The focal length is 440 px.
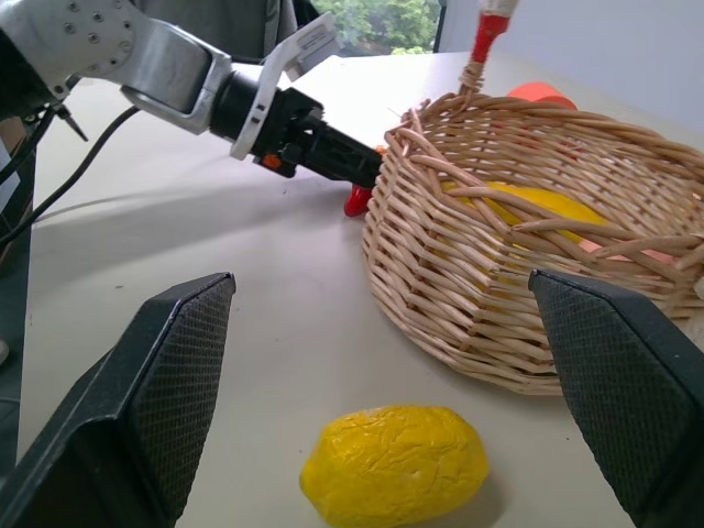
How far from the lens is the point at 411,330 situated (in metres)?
0.238

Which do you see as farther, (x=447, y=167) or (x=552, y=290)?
(x=447, y=167)

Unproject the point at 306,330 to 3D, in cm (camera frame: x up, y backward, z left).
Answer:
(-3.9, -25.2, 2.3)

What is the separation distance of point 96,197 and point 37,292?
4.10 inches

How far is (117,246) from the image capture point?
0.295m

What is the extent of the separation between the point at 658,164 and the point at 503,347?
0.584 ft

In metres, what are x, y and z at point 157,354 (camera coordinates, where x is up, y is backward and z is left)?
(-0.014, -0.064, 0.028)

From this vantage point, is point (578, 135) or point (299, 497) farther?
point (578, 135)

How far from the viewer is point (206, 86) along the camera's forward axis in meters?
0.283

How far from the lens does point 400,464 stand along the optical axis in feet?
0.520

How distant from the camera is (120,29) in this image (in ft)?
0.827

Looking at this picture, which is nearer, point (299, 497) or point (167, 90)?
point (299, 497)

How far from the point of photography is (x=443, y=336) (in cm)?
22.2

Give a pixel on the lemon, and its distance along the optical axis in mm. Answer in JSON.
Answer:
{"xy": [395, 479], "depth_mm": 156}

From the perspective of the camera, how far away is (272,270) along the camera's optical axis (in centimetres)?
29.0

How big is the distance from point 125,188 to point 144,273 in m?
0.109

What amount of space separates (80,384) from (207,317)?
0.026 meters

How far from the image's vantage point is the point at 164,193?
1.146 ft
